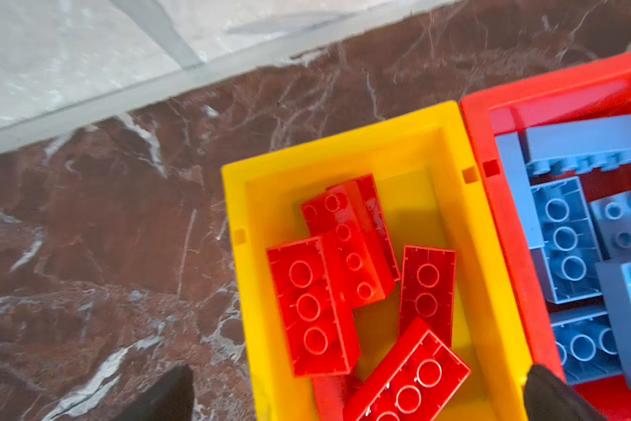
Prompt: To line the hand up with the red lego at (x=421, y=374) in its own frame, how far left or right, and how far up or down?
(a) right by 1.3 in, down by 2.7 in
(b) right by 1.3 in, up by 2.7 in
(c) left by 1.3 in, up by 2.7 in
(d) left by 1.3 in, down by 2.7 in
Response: (a) right by 1.3 in, down by 2.7 in

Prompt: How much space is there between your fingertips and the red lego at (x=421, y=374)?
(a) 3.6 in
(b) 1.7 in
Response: (a) 3.6 in

